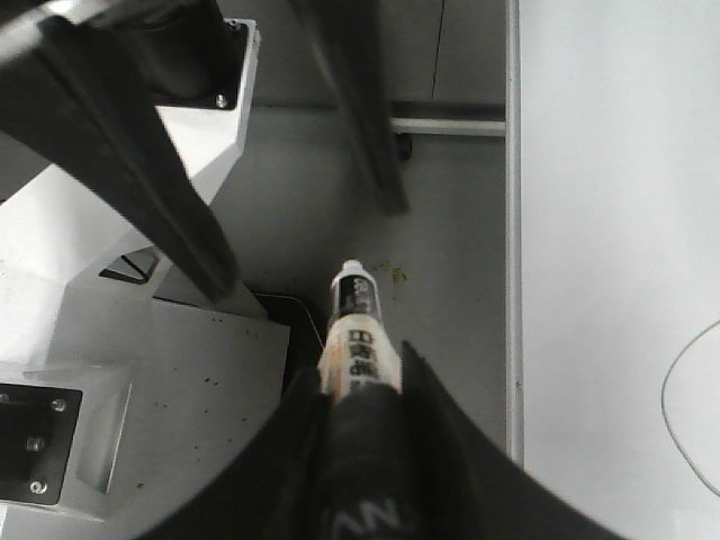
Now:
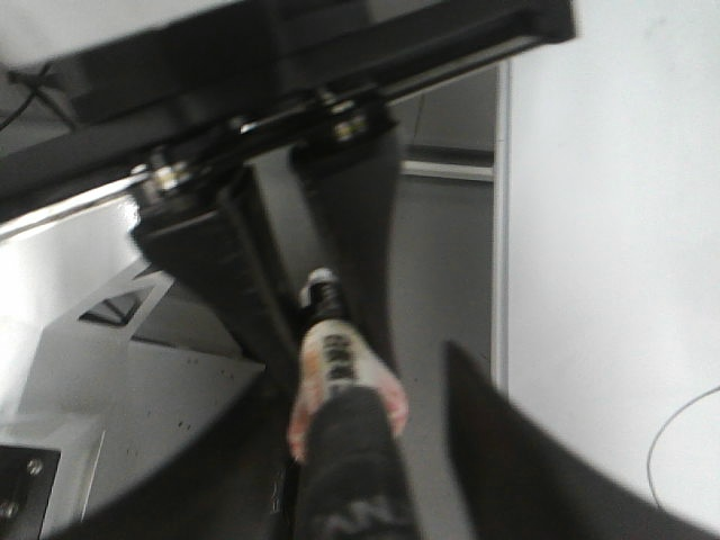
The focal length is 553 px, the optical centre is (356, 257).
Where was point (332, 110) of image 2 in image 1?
moved
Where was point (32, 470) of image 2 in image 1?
[56, 408]
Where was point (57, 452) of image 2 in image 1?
[79, 392]
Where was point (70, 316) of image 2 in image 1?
[90, 272]
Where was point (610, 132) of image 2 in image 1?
[620, 61]
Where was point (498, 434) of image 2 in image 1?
on the gripper
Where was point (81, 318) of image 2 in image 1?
[101, 275]
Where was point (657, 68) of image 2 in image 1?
out of view
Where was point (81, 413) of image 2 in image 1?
[107, 365]
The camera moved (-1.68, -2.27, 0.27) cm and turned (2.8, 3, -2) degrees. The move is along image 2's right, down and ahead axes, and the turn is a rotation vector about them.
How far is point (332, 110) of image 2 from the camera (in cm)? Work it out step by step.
Same point in image 1: it moved, so can't triangulate
Estimated depth ≈ 11.6 cm
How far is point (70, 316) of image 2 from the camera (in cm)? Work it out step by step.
Same point in image 1: (90, 272)
Lens distortion: small
Without the rotation = (90, 272) rotated by (-2.8, -3, 2) degrees = (52, 290)
Parallax in y = 290 − 316 = -26 px
Pixels from centre = 290 − 257 = 33 px
Depth = (focal length × move down − pixels from centre × move ahead) ÷ parallax = (553 × (-2.27) − 33 × 0.27) ÷ (-26) = (-1255.31 − 8.91) ÷ (-26) = -1264.22 ÷ (-26) = 48.6 cm
